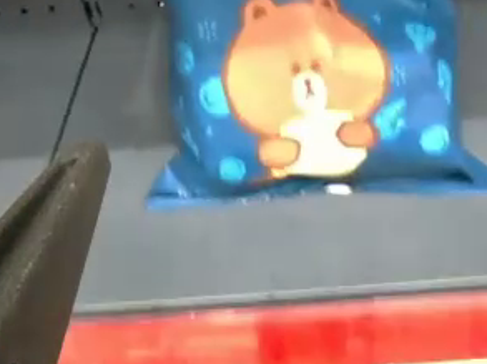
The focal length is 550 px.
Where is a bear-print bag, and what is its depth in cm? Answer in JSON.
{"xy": [311, 5], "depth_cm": 26.5}
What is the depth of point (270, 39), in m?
0.269
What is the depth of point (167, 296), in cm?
29.0
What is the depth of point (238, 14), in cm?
26.6
